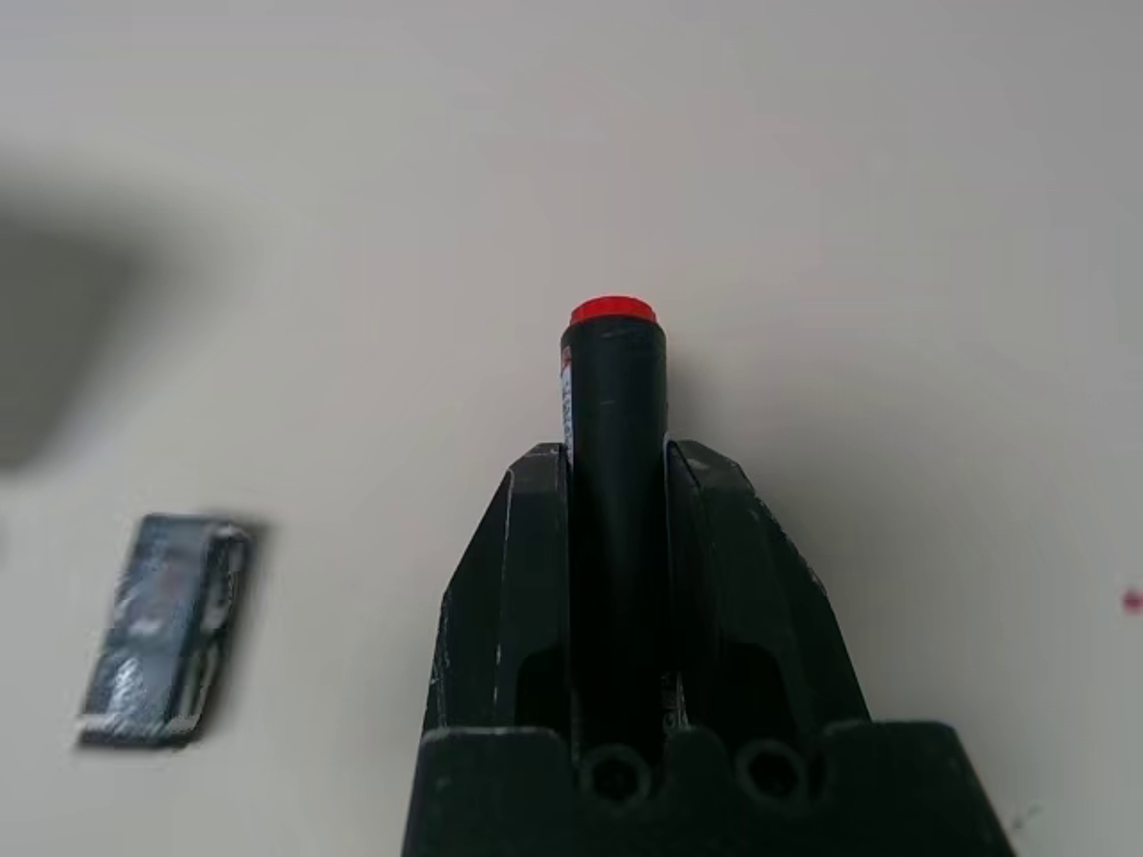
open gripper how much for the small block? roughly 0.8 in
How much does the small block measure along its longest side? 1.7 in.
